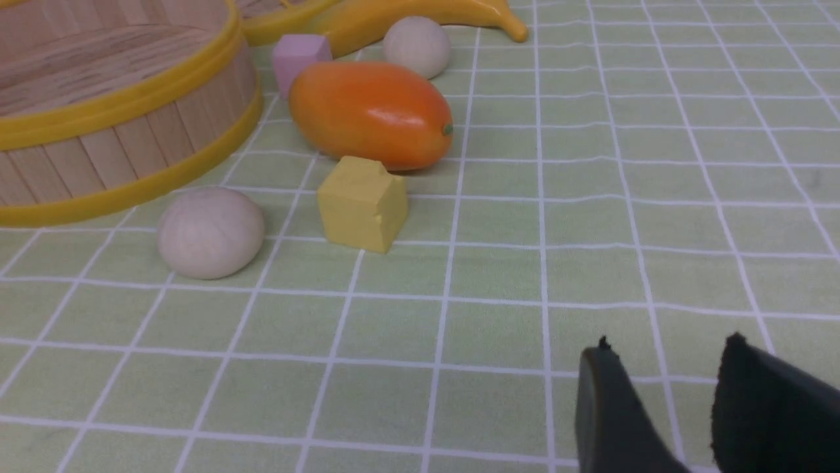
Prompt: Does the yellow cube at (363,196) measure less than 1 inch from side to side? (Y/N)
Response: N.

Prompt: How far is it from the pink cube at (302,50) over to the banana at (354,23)? Report lengths in inches.
Response: approx 3.2 inches

